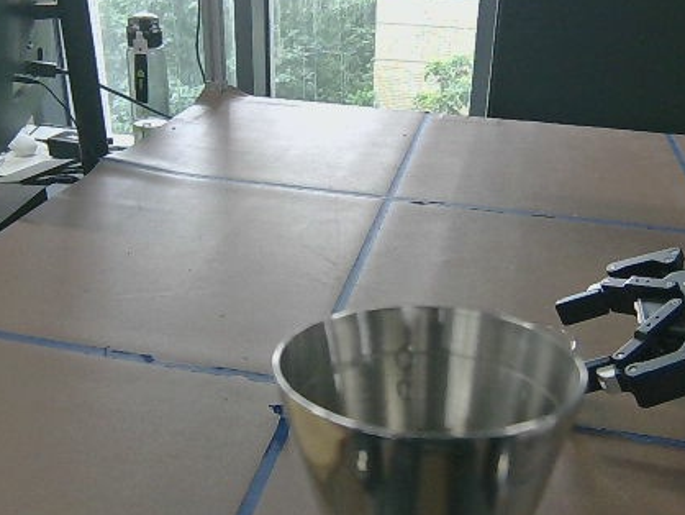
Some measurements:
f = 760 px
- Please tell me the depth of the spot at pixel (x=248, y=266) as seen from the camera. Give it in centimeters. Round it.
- It's roughly 80 cm from the lens.
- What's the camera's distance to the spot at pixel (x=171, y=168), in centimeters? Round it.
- Maybe 104 cm.
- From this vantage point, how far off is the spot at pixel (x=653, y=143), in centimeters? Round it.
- 120 cm.
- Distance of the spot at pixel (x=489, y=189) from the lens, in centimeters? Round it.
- Approximately 100 cm.
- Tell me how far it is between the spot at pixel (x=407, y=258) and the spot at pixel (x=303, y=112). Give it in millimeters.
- Just about 551 mm.
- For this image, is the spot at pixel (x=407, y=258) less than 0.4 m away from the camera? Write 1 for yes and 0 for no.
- 0
